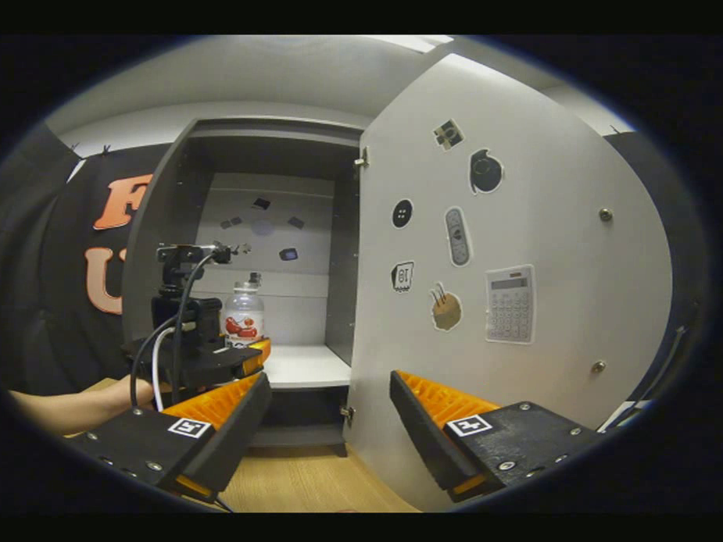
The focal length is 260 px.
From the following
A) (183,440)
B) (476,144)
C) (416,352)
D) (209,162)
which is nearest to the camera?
(183,440)

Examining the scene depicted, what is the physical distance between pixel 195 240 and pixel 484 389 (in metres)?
0.741

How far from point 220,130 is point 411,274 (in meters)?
0.514

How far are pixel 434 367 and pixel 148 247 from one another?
1.569 feet

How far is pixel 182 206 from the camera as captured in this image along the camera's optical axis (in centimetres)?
45.0

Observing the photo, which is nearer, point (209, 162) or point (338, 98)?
point (209, 162)

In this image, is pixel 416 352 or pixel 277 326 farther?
pixel 277 326

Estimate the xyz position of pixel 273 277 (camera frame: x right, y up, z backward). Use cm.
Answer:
(-25.9, -2.1, -70.0)

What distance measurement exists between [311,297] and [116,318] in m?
0.765

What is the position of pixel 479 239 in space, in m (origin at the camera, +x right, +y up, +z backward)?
(0.093, 0.028, -0.178)

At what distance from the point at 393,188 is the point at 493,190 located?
18.0cm

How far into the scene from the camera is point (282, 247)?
2.353ft

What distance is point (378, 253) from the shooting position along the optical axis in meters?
0.359

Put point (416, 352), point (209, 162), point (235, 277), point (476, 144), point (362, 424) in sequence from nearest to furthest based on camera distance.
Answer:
1. point (476, 144)
2. point (416, 352)
3. point (362, 424)
4. point (209, 162)
5. point (235, 277)

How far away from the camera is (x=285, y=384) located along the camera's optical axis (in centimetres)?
40.2

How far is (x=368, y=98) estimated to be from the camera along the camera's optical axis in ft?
5.630

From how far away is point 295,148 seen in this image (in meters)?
0.504

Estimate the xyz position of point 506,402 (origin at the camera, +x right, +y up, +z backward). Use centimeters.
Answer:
(10.3, -9.8, -12.7)

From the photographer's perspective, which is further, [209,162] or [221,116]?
[209,162]

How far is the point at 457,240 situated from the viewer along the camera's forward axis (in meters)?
0.203

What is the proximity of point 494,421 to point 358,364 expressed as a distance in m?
0.348

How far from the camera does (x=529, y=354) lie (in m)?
0.122

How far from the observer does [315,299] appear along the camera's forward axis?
2.427 feet
